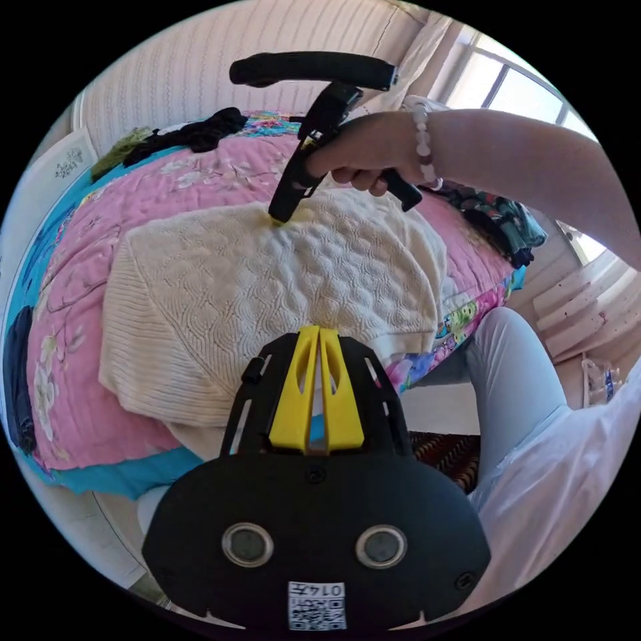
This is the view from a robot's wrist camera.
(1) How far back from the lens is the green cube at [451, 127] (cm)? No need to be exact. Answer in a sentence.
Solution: No green cube in view, so I can't say.
(2) How far is it from the beige sweater at [267, 280] over to point [214, 406] (cm)? No need to be exact. Answer in a sentence.
Solution: A straight line from the beige sweater at [267, 280] to point [214, 406] would be 13cm long.
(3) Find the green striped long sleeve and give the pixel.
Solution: I can't tell, because I don't see any green striped long sleeve.
